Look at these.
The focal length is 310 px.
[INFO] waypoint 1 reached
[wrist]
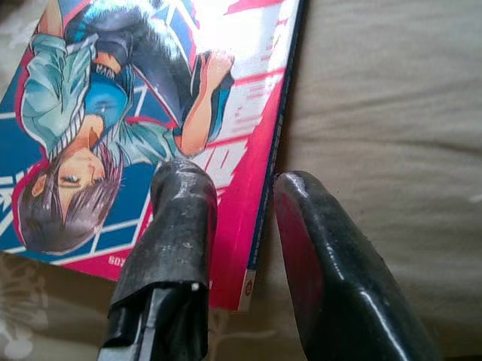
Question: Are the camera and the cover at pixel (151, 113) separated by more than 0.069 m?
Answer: yep

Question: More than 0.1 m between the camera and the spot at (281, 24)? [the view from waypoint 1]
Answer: yep

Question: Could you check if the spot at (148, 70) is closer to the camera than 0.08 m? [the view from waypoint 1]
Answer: nope

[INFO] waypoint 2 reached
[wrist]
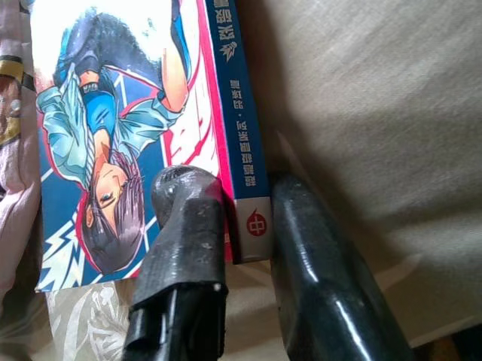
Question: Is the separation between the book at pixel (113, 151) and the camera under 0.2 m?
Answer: yep

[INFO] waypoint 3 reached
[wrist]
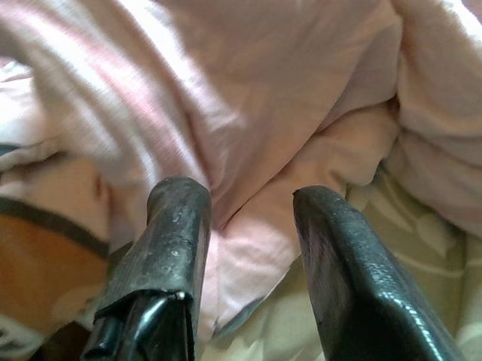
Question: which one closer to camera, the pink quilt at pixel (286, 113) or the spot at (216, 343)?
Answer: the pink quilt at pixel (286, 113)

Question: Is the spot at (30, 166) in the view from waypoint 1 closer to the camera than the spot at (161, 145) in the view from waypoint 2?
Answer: nope

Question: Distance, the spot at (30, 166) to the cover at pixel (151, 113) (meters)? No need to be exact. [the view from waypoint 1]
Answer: 0.07 m

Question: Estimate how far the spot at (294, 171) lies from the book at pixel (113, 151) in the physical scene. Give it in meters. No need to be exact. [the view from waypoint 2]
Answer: 0.09 m

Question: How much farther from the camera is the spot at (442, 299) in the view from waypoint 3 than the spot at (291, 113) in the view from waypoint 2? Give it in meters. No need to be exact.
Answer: 0.08 m

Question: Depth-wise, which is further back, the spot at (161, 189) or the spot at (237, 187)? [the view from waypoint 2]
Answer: the spot at (161, 189)

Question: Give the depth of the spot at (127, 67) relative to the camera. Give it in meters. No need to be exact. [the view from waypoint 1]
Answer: 0.16 m

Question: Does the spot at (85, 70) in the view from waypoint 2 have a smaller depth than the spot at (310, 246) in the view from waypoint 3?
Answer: nope

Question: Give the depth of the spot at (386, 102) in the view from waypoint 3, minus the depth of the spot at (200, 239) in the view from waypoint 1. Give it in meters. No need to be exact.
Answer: 0.10 m

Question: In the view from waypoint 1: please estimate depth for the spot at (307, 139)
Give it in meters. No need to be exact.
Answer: 0.14 m

